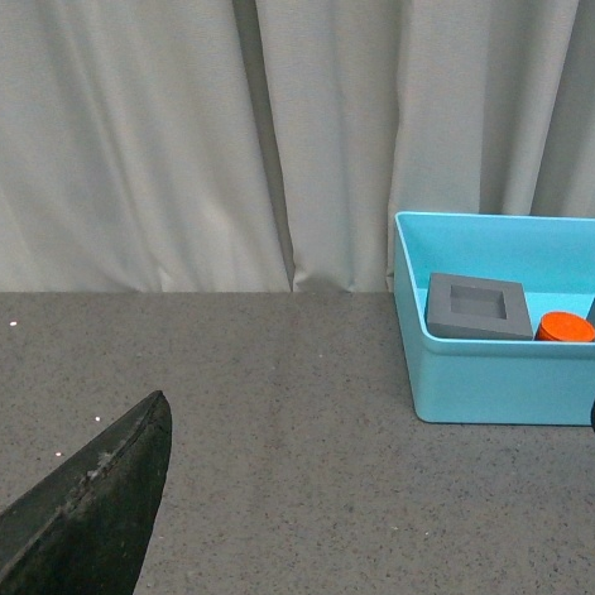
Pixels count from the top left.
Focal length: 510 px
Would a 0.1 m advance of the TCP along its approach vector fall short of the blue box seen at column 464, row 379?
yep
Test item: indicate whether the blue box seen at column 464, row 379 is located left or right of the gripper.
right
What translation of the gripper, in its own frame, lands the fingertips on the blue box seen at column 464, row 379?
right 0.101 m, then down 0.187 m, then forward 0.249 m
